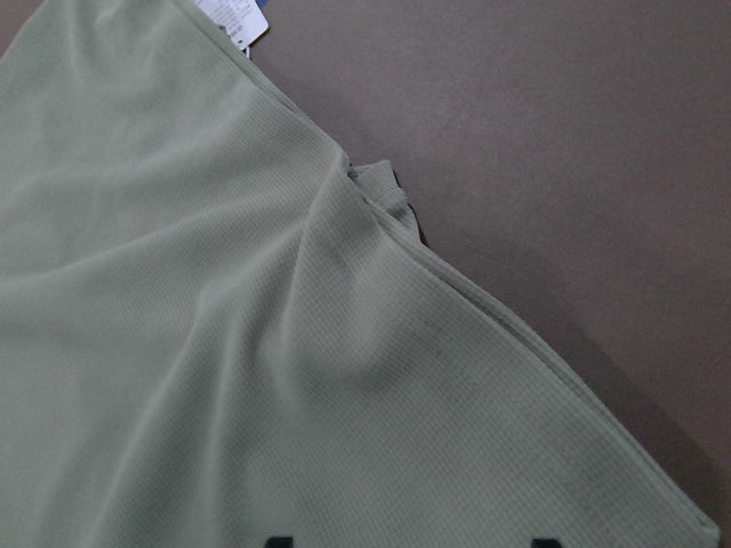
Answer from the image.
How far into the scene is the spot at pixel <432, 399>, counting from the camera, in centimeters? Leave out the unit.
20.1
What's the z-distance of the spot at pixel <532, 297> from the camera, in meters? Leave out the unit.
0.197
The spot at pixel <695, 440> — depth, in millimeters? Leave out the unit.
162
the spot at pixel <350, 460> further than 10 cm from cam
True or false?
true
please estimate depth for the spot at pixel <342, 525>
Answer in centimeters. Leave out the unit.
20.0
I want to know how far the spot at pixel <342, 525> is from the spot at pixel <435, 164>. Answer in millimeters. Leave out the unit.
152
